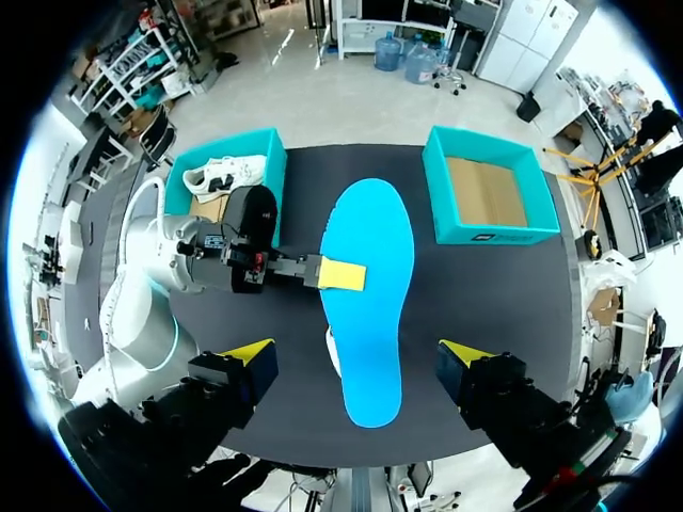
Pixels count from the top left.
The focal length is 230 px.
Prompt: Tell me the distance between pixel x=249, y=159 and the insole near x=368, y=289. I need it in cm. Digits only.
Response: 57.3

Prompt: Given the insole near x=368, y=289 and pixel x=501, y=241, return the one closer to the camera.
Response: insole near x=368, y=289

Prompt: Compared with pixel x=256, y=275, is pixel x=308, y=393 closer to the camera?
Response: no

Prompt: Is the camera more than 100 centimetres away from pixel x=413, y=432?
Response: no

